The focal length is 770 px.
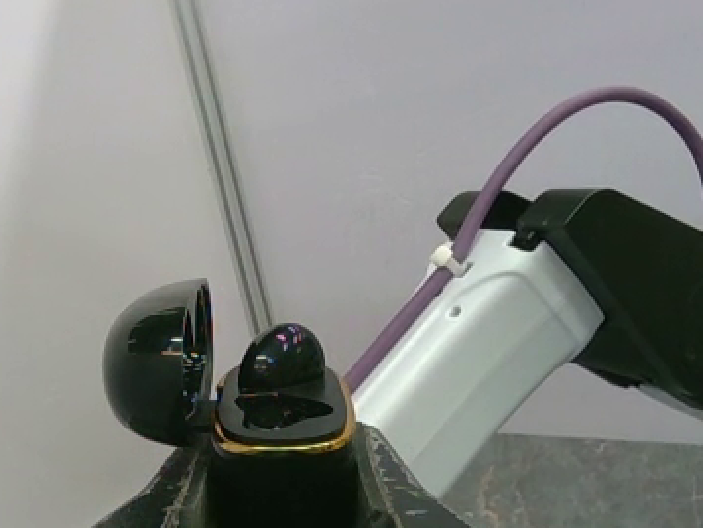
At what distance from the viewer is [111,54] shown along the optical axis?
0.961 metres

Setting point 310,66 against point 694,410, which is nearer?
point 694,410

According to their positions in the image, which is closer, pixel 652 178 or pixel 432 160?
pixel 652 178

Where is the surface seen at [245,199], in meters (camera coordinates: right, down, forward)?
(-0.151, -0.089, 1.098)

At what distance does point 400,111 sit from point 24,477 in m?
0.600

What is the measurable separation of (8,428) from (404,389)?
645 mm

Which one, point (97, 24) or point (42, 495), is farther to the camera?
point (97, 24)

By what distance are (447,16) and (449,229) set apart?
581 millimetres

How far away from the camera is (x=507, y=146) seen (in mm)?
880

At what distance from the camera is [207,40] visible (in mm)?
1061

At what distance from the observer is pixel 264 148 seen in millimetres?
1057

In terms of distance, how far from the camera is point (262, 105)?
1040 millimetres

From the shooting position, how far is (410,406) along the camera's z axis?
0.297 m

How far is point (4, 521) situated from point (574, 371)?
0.654 meters

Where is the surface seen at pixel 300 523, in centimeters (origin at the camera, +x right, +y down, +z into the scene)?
(-0.8, 4.2, 12.0)

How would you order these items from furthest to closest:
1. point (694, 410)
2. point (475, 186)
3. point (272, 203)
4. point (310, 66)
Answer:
point (272, 203) → point (310, 66) → point (475, 186) → point (694, 410)

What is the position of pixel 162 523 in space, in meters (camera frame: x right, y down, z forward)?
(-0.024, 0.033, 0.094)

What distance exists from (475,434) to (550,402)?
643mm

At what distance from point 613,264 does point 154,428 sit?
232 mm

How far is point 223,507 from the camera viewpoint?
0.390ft

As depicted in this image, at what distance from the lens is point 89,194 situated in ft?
3.004

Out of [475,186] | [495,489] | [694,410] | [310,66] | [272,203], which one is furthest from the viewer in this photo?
[272,203]

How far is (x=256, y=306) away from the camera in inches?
44.21
